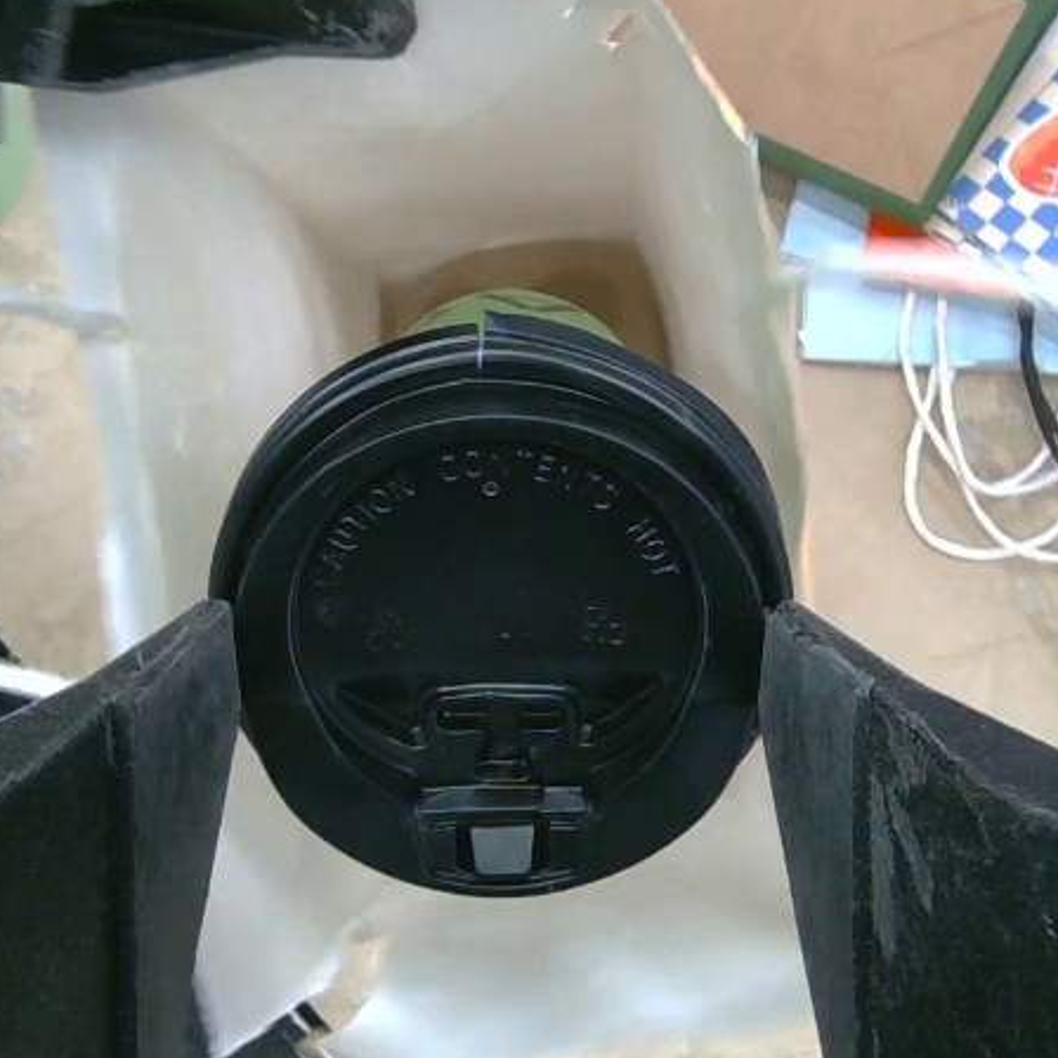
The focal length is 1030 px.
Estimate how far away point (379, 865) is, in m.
0.157
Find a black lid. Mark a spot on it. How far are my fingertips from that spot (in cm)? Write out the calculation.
Where the fingertips would meet: pixel (501, 622), depth ≈ 15.0 cm
Black lid: pixel (504, 572), depth ≈ 14.2 cm
Forward = object depth − fingertip depth = 14.2 − 15.0 = -0.8 cm
Right of the fingertips ≈ 0.0 cm
Down from the fingertips ≈ -0.8 cm
Total distance = √(forward² + right² + down²) = √((-0.8)² + 0.0² + (-0.8)²) = 1.1 cm
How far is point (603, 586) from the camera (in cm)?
14.3
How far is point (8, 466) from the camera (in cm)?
48.9
